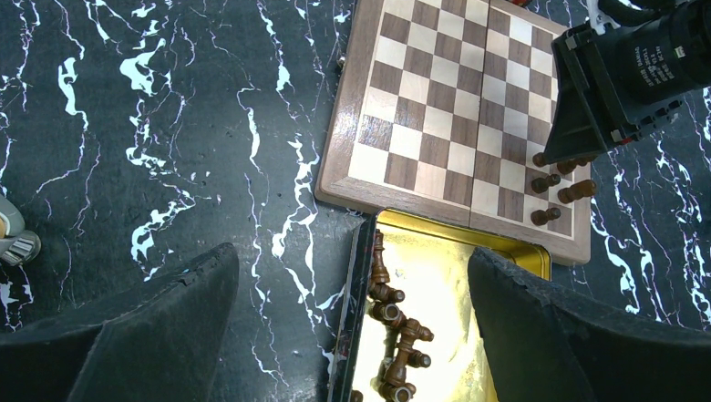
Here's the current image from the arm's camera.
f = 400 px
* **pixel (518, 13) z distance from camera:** 0.46m
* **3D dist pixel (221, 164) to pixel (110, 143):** 0.09m
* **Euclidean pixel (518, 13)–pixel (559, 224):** 0.25m
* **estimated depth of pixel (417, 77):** 0.39m
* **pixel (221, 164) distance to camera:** 0.34m
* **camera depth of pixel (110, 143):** 0.32m
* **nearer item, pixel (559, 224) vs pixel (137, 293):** pixel (137, 293)
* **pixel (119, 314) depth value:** 0.08m
